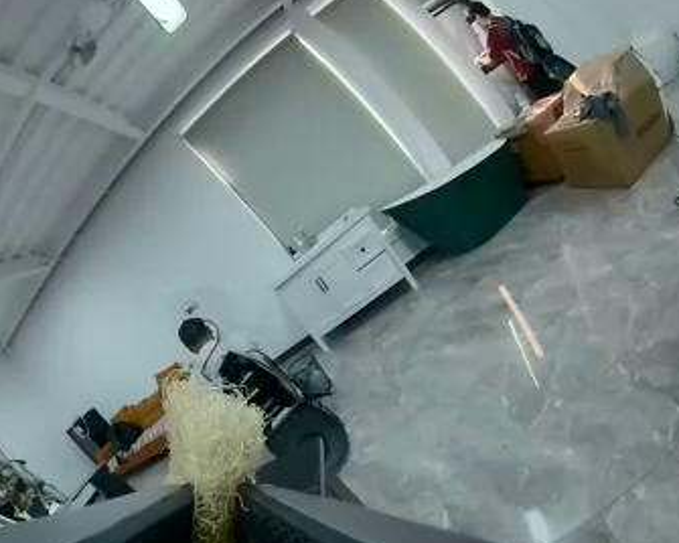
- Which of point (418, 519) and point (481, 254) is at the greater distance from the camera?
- point (481, 254)
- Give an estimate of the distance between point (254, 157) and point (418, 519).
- 3.09 metres
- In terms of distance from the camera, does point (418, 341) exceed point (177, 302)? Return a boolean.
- false
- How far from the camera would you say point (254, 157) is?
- 2.99 metres
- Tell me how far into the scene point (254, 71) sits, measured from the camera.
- 2.89 metres
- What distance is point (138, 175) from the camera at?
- 2.78 metres
